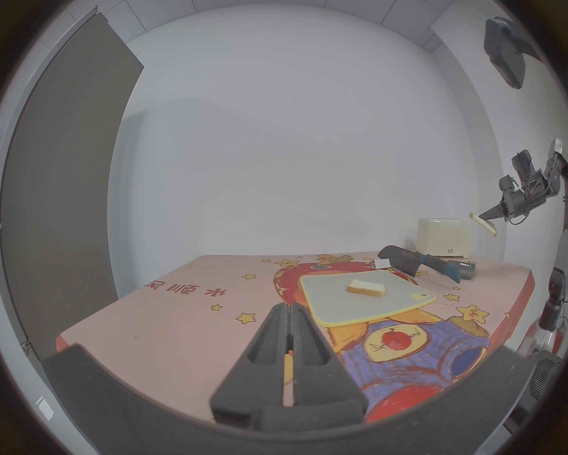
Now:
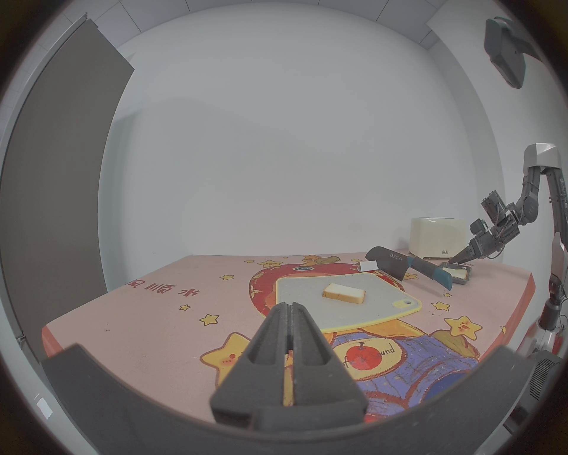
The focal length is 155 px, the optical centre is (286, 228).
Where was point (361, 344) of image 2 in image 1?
[392, 330]
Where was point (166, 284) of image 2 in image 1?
[189, 285]
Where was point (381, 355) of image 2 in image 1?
[410, 337]
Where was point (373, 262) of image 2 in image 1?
[386, 260]
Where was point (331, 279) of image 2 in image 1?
[352, 276]
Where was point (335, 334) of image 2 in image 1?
[367, 323]
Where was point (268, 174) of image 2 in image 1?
[282, 175]
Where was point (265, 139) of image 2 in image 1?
[279, 141]
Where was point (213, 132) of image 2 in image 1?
[226, 133]
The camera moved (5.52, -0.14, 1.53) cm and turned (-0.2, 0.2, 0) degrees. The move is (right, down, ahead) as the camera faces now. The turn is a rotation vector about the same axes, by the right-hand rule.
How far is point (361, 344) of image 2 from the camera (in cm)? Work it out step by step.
Match in image 1: (392, 330)
Lens distortion: too large to triangulate
Depth ≈ 15.3 cm
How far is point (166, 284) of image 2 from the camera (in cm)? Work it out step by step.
Match in image 1: (189, 285)
Lens distortion: too large to triangulate
Depth ≈ 30.5 cm
